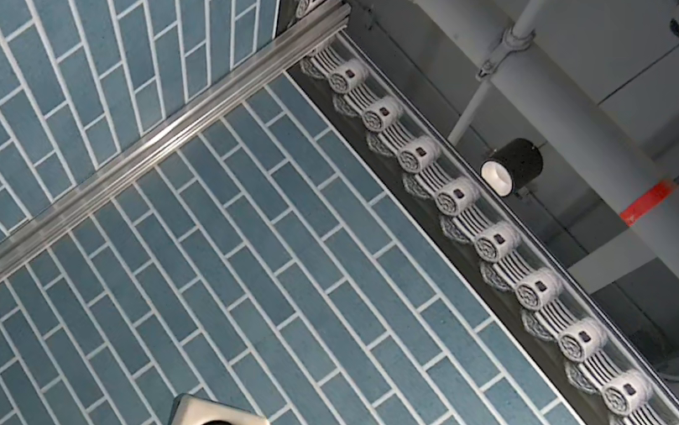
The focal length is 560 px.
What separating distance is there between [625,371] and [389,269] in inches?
12.55

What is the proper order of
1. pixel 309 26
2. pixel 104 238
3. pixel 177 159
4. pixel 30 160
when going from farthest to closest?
pixel 309 26
pixel 177 159
pixel 104 238
pixel 30 160

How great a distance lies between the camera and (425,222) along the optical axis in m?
0.928

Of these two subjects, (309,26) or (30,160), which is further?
(309,26)

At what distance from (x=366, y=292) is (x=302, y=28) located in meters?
0.407

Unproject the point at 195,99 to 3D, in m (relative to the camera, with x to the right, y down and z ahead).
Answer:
(-0.228, -0.165, 0.916)

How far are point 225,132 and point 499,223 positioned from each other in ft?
1.382

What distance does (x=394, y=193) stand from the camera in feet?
3.083

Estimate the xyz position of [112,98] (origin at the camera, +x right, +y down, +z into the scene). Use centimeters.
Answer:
(-30.9, -15.0, 76.9)

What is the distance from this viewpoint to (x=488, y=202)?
0.941 metres

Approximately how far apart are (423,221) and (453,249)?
0.057 m

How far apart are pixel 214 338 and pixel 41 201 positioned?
0.325 metres

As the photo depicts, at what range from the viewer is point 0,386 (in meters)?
0.700

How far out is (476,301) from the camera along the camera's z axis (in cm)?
89.2

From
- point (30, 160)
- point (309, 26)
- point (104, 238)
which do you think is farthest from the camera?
point (309, 26)

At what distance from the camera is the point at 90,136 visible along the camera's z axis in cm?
77.9

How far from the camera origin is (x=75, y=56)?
0.667 meters

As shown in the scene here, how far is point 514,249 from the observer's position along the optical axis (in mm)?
918

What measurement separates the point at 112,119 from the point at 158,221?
15.5 cm

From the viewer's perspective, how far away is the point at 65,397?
715 mm

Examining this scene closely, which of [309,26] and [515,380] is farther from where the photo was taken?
[309,26]

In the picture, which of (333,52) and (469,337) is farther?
(333,52)

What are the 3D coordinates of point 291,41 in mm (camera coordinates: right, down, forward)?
(-88, -243, 984)
